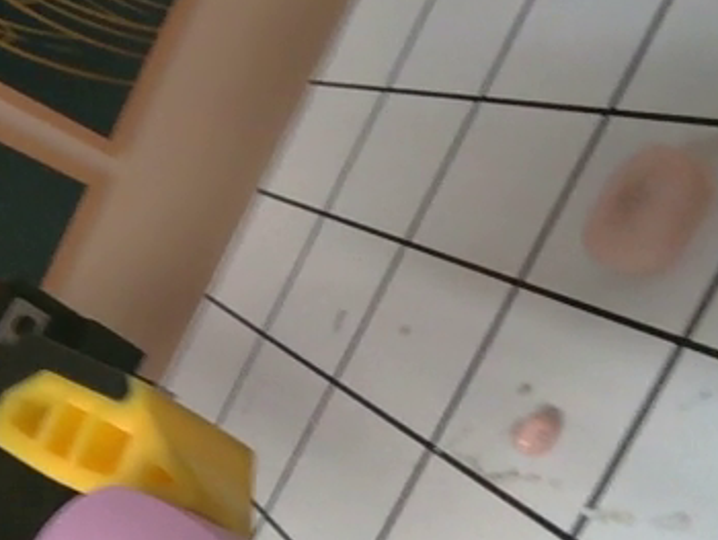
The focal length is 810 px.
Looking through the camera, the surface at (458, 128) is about 21.3 inches away.
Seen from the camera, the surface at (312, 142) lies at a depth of 26.1 inches.
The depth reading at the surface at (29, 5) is 25.0 inches.
